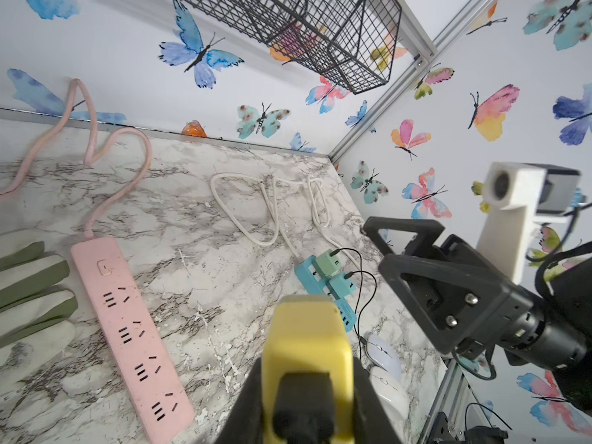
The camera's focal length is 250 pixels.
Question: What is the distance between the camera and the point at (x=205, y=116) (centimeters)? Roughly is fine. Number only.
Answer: 53

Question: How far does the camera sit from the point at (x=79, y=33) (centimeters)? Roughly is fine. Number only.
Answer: 33

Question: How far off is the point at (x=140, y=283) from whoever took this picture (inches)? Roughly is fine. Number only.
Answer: 13

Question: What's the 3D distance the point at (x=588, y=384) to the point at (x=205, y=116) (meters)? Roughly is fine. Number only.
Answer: 0.63

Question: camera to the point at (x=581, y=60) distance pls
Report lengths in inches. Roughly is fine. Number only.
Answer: 21

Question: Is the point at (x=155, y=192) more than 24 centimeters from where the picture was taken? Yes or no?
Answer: Yes

